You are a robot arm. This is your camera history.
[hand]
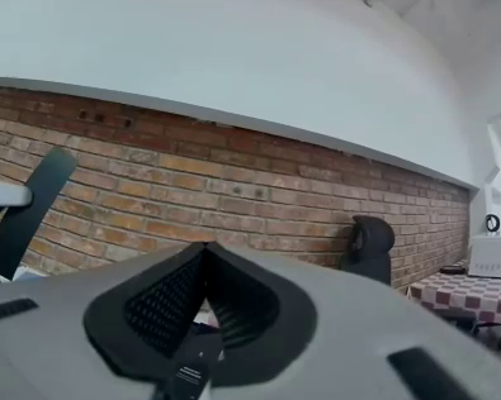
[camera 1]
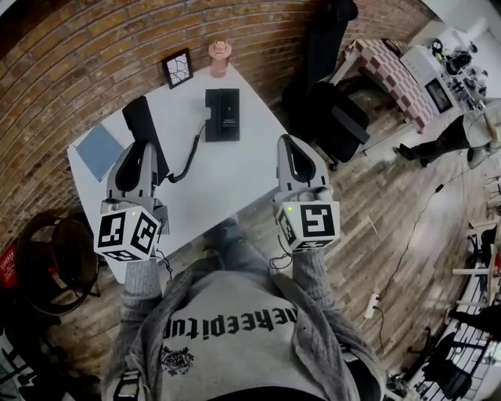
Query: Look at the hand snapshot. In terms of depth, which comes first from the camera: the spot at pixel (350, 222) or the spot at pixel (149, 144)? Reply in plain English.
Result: Should be the spot at pixel (149, 144).
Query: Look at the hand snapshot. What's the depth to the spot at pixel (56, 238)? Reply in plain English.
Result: 464 millimeters, roughly.
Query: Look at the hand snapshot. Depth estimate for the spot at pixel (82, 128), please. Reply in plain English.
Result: That's 492 millimeters.
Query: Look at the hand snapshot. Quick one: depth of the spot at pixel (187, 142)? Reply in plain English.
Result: Roughly 632 millimeters from the viewpoint.
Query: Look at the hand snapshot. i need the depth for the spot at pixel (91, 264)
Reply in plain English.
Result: Approximately 511 millimeters.
